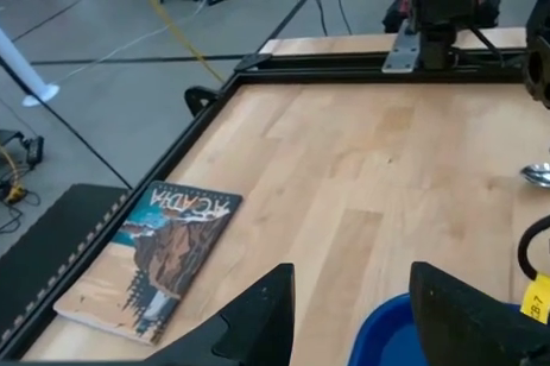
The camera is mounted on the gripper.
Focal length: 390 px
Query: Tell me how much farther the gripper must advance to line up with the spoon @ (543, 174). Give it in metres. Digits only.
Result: 0.329
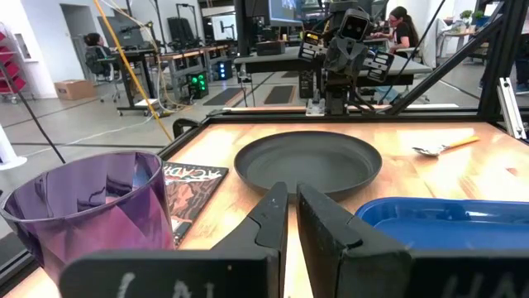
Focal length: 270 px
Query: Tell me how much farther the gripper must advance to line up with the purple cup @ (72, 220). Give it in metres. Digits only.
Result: 0.027
